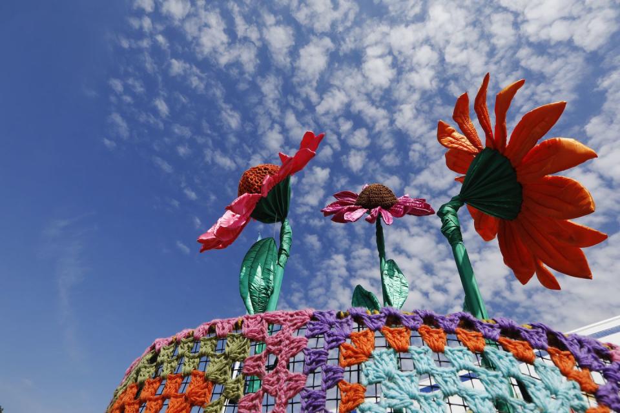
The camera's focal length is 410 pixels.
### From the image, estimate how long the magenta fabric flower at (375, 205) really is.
0.51 metres

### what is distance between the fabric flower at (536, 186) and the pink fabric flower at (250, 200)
0.96 metres

